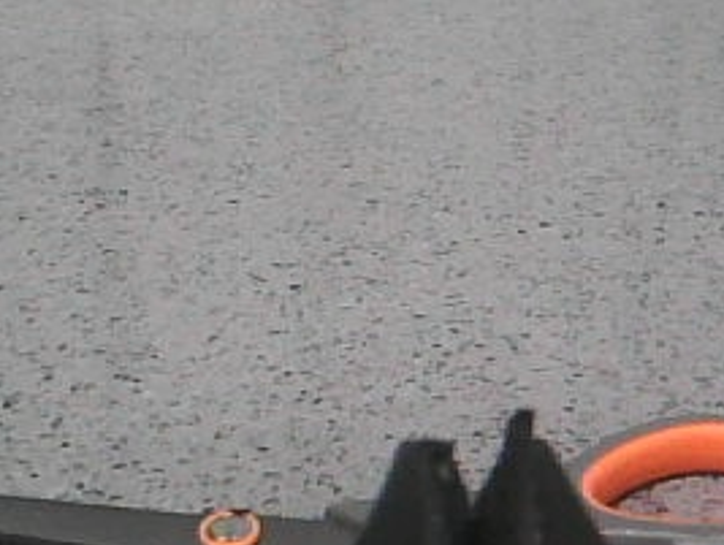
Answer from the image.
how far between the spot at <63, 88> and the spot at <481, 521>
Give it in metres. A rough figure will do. 0.38 meters
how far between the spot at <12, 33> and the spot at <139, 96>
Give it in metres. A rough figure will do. 0.08 meters
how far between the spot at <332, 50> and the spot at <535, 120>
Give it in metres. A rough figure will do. 0.09 meters
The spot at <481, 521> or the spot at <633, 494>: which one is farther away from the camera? the spot at <633, 494>
